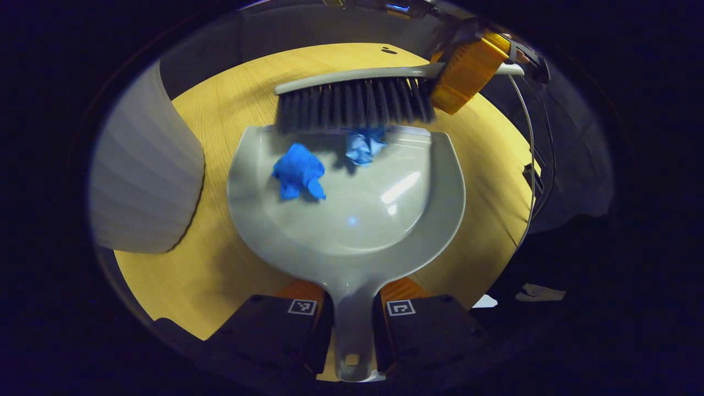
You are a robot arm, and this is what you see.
So how far away from us is the grey dustpan at pixel [385, 220] in this picture in cm?
16.1
distance from camera to the surface at [236, 277] in cm?
17.6
Compared with the surface at [397, 134], is the grey broom at pixel [355, 99] closer to the camera?
yes
Estimate depth: the surface at [295, 242]. (in cm)
14.6
Tell me: the surface at [337, 176] or the surface at [501, 172], which is nearer the camera?
surface at [337, 176]
How far is the surface at [362, 219] from me, looking through this camera in cm?
16.0
So how far away from us is the surface at [231, 254] in this picture in cm?
18.3
